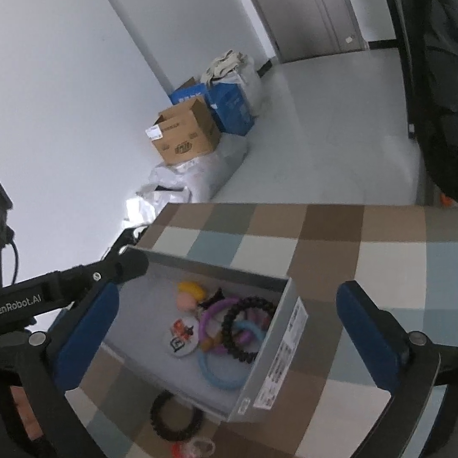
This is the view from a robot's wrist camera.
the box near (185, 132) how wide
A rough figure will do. Around 290 millimetres across.
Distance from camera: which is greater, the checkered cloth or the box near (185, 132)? the box
